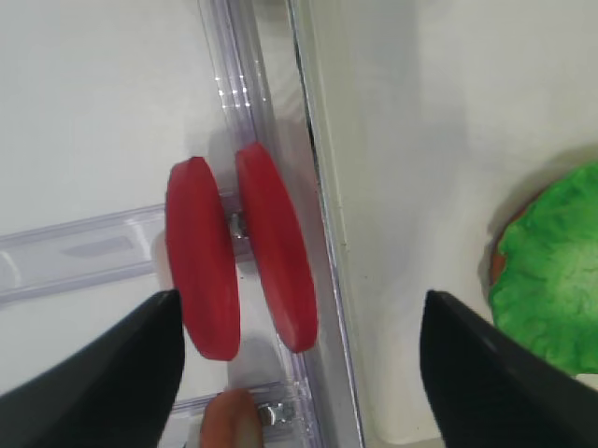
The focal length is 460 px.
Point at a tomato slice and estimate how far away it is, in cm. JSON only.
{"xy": [198, 237], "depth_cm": 15.0}
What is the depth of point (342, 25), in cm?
20.2
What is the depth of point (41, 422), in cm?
6.3
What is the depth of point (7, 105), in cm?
20.4
